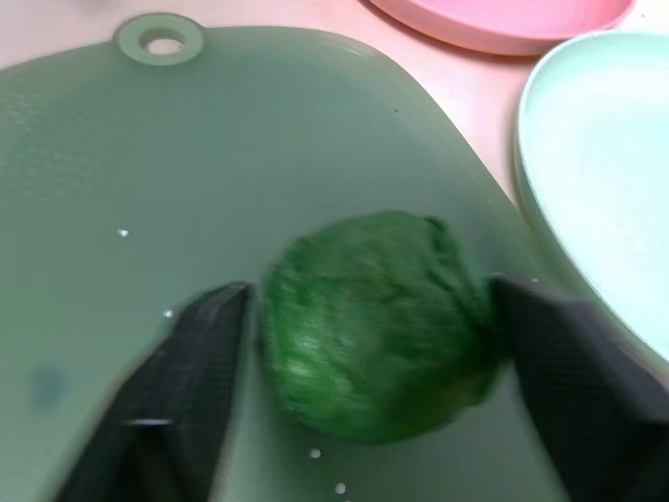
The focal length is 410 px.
**Question:** camera to the green fruit at column 377, row 324 distance pls
**Answer:** approximately 9 centimetres

**Question:** Could you figure out which of pixel column 378, row 157 and pixel column 393, row 36 is farther away?
**Answer:** pixel column 393, row 36

**Question:** Checking: how far is pixel column 595, row 182 from my camera right now?
**Answer:** approximately 19 centimetres

**Question:** is pixel column 626, row 294 behind pixel column 246, row 291 depth-wise
Yes or no?
**Answer:** yes

**Question:** Tell me if pixel column 582, row 225 is nearer to the camera than 40 centimetres. Yes or no?
**Answer:** yes

